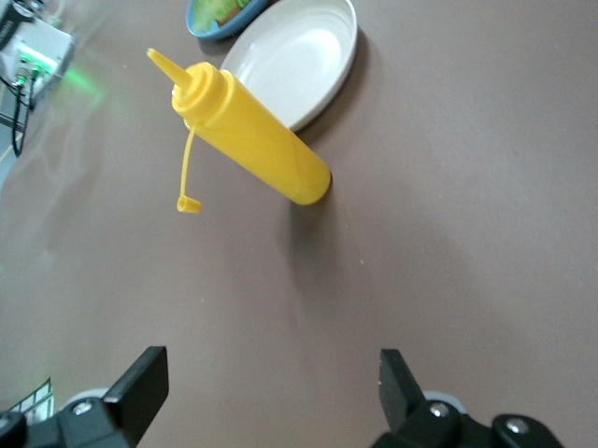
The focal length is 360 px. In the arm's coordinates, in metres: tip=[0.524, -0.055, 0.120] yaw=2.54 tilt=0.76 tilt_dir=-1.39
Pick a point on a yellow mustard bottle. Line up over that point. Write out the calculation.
Yellow mustard bottle: at (219, 109)
Where the gripper would land: (380, 361)
Offset right in the picture ≈ -0.037 m
Offset up in the picture ≈ 0.149 m
Picture right, in the arm's axes = (cos(yaw), sin(yaw)) = (cos(2.54), sin(2.54)) = (-0.824, 0.566)
Picture up, in the arm's axes = (-sin(yaw), cos(yaw)) = (-0.566, -0.824)
Move = offset right × picture right + offset up × picture up = -0.037 × (-0.824, 0.566) + 0.149 × (-0.566, -0.824) = (-0.054, -0.144) m
Goal = tip + move = (0.524, -0.055) + (-0.054, -0.144) = (0.470, -0.199) m
Distance to move = √((-0.054)² + (-0.144)²) = 0.154 m
Lined up already (within 0.02 m)? 0.154 ≥ 0.02, so no
